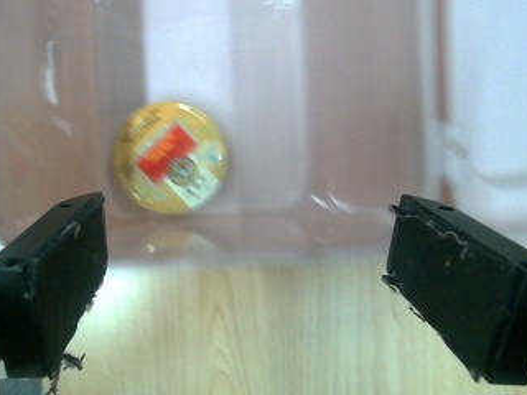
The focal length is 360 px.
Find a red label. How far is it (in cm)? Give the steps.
Position in the image: (175, 145)
Opposite edges: (146, 174), (187, 133)
Size in pixels = sqrt((187 - 146)^2 + (174 - 133)^2) = 58 px
Physical size: about 3.8 cm
Distance from the camera = focal length * physical size / size in pixels = 360 * 3.8 / 58 = 23.6 cm
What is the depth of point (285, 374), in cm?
25.7
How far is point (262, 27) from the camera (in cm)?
24.5
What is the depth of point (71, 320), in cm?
7.8
